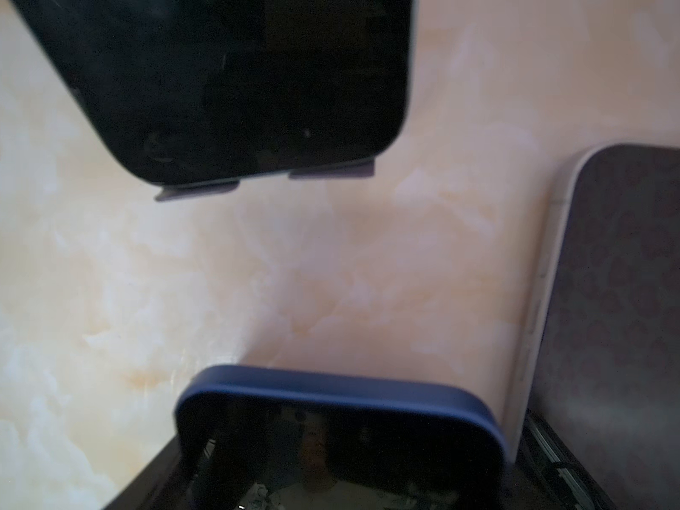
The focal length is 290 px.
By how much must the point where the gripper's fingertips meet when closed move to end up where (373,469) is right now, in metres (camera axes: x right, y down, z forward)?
(0.014, -0.004, -0.027)

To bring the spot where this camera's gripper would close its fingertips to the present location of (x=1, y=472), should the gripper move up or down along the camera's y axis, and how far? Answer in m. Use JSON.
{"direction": "down", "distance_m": 0.033}

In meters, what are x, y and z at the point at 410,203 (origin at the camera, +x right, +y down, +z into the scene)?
(0.022, -0.015, 0.093)

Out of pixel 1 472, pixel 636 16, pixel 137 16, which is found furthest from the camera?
pixel 1 472

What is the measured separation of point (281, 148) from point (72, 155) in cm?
8.8

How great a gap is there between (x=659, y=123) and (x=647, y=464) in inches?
3.69

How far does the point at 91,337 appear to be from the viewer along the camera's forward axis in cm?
10.3

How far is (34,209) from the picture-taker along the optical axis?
0.326 ft

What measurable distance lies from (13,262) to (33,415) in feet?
0.19

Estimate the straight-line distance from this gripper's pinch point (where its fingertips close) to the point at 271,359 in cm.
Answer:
2.5

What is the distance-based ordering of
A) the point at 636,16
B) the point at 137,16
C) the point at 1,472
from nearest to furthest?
the point at 137,16, the point at 636,16, the point at 1,472

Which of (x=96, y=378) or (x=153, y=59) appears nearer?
(x=153, y=59)

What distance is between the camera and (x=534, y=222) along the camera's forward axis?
0.09m

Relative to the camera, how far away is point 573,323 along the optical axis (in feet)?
0.28

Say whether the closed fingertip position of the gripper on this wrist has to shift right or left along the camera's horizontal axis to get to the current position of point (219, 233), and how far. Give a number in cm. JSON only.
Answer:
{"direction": "left", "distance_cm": 3.6}

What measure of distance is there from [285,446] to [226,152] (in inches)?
2.71

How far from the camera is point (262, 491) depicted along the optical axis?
6.1cm

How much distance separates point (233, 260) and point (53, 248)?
6.9 cm

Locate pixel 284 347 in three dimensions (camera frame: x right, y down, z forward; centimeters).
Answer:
(-2.0, 3.0, 9.9)

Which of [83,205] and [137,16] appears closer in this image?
[137,16]

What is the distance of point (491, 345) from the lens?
0.10 metres

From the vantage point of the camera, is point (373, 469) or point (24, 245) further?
point (24, 245)

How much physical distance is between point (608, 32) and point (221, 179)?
0.12 m

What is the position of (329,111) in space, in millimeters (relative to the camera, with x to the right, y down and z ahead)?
(-2, -29, 61)

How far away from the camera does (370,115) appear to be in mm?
63

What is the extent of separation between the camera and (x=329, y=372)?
3.89 inches

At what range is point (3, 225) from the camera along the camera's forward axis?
10.0 cm
